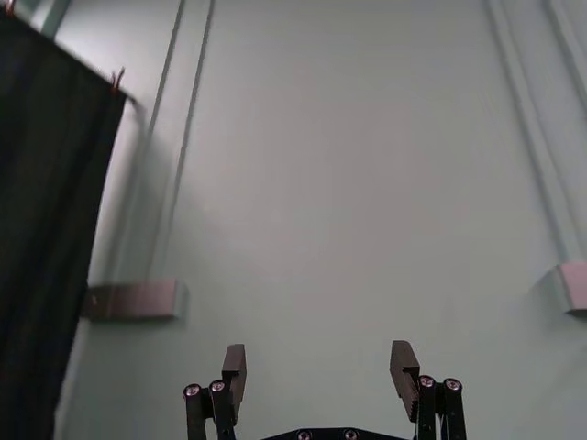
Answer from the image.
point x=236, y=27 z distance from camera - 1.225 m.
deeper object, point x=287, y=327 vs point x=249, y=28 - Point x=249, y=28.
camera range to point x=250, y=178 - 0.954 m.
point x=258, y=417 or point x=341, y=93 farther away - Point x=341, y=93.
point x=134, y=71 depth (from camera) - 1.237 m.
